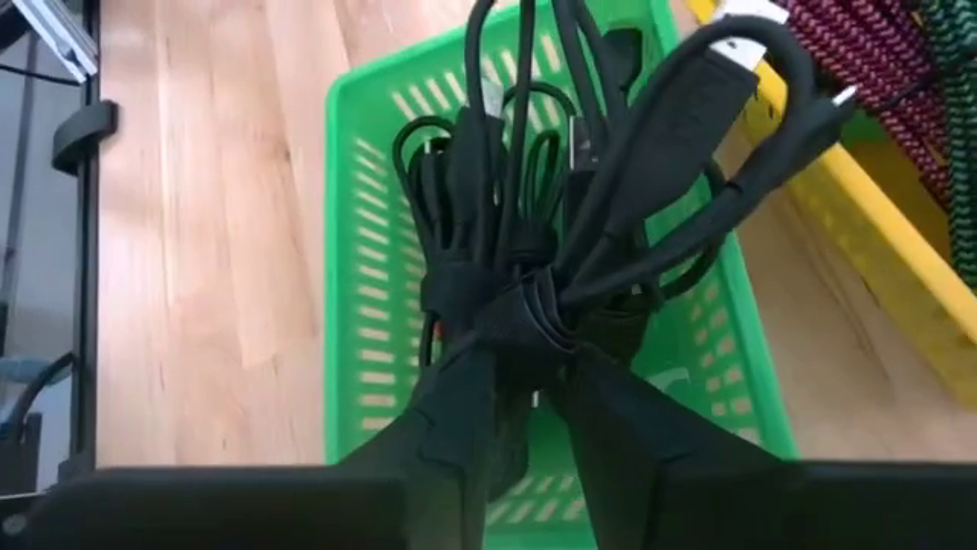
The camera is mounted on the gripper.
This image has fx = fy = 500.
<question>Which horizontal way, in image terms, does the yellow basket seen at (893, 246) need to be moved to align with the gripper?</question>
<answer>left</answer>
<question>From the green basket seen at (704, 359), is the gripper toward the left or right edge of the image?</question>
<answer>left</answer>
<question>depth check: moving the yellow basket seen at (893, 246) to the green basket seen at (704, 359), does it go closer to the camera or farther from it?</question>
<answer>farther</answer>
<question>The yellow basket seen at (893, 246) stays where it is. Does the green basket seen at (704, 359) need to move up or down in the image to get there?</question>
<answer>up</answer>
